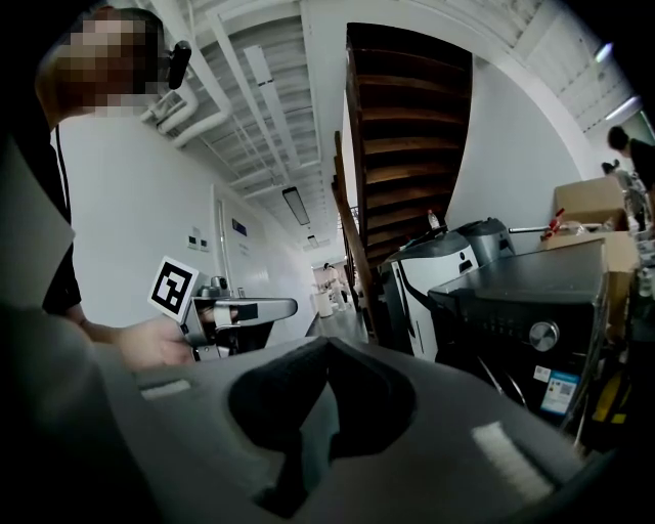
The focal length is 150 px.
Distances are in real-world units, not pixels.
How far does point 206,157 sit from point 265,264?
1.454 m

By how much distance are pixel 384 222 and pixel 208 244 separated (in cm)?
183.6

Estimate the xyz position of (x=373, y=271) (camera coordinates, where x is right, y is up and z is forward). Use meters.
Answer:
(0.697, -0.151, 2.251)

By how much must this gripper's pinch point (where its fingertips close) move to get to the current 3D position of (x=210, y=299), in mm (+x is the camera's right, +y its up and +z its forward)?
(-142, 5, 61)

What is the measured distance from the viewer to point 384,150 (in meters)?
1.145

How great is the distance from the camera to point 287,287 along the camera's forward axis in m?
2.646

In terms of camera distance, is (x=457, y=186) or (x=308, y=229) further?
(x=308, y=229)

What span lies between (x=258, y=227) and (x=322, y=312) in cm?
332.2

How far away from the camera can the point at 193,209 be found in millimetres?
958

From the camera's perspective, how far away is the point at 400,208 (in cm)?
178.6

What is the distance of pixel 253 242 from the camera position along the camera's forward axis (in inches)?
71.71

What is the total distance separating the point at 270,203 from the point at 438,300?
2.747m

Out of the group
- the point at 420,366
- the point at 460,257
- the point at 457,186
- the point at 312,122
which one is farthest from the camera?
the point at 457,186

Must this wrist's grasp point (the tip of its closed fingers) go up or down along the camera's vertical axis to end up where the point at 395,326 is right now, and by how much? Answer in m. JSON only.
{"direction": "down", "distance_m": 0.503}

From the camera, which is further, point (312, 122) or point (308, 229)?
point (308, 229)

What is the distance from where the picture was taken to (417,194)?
5.109 feet

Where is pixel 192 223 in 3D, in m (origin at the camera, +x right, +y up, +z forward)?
(-1.001, 0.286, 0.926)

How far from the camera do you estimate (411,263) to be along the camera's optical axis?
2.981 feet

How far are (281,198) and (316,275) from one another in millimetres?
2981

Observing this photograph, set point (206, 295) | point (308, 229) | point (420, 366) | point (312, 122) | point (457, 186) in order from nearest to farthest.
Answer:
point (420, 366) < point (206, 295) < point (312, 122) < point (457, 186) < point (308, 229)

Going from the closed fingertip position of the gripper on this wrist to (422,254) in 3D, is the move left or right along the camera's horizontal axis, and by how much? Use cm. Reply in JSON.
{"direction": "right", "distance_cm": 58.4}

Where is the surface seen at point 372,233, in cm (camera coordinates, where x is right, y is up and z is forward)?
(61.4, 37.6, 201.7)

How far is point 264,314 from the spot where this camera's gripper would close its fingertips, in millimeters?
109

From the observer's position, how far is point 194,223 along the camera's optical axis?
3.109 ft

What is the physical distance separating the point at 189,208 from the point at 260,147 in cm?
104.8

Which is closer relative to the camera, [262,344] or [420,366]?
[420,366]

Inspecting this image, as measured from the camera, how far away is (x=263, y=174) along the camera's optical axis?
1.571 meters
